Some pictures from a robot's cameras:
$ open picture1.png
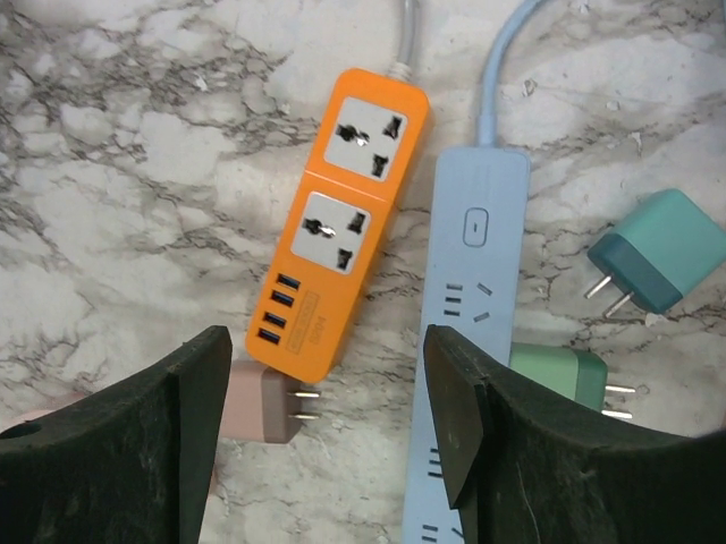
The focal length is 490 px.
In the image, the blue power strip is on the right.
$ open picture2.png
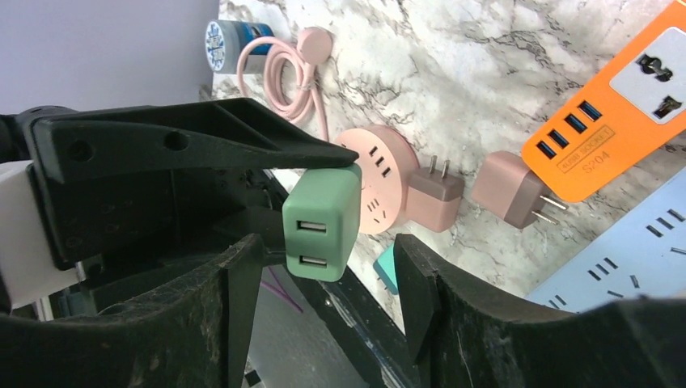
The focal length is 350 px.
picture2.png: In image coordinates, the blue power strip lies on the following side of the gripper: right.
